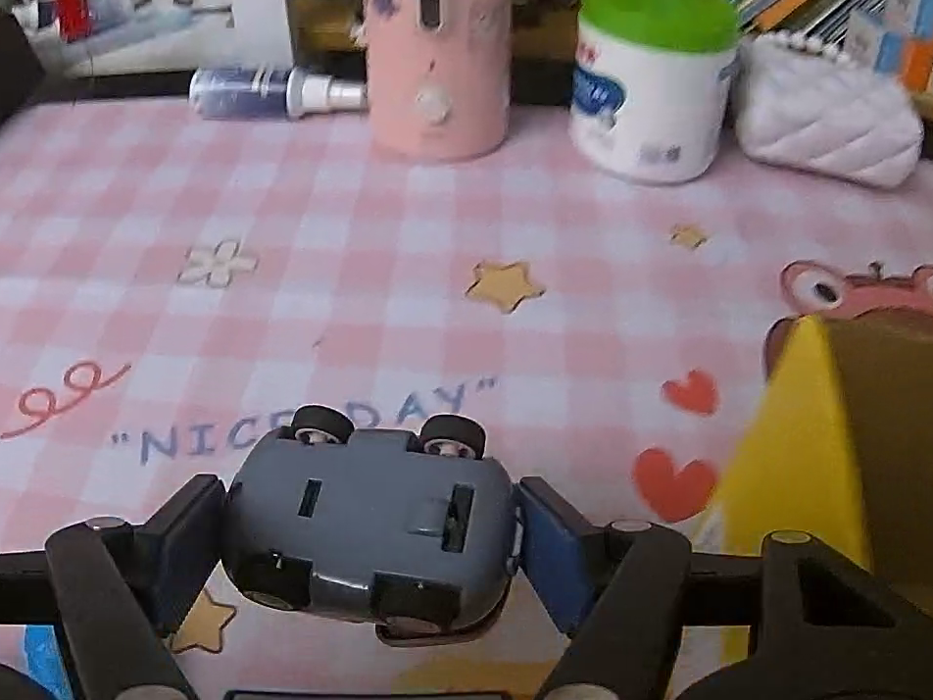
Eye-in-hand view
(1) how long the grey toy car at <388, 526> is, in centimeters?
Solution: ~5.4 cm.
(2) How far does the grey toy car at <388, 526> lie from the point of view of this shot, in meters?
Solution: ~0.127 m.
